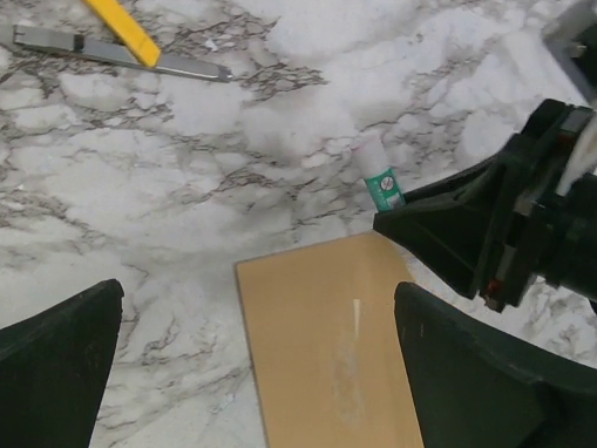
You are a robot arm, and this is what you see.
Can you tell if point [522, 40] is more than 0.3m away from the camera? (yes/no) yes
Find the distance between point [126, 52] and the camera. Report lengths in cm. ~28.1cm
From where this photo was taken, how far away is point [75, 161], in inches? ~10.7in
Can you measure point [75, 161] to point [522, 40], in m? ~0.421m
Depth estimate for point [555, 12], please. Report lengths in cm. ~47.8cm
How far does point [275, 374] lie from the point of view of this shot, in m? ~0.331m
